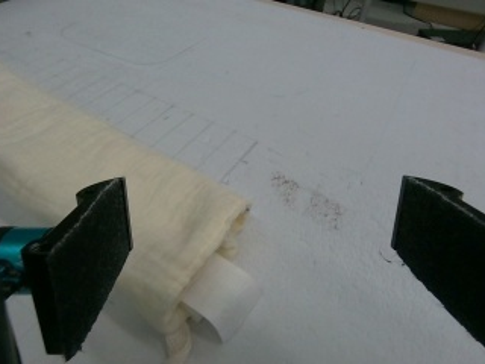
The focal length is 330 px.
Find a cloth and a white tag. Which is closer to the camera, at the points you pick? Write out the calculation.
Cloth: at (34, 143), depth ~ 19.1 cm
White tag: at (222, 298), depth ~ 14.8 cm
Compare the depths: 14.8 < 19.1
Closer: white tag
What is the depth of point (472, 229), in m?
0.07
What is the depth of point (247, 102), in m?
0.28
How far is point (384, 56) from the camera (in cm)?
34.3
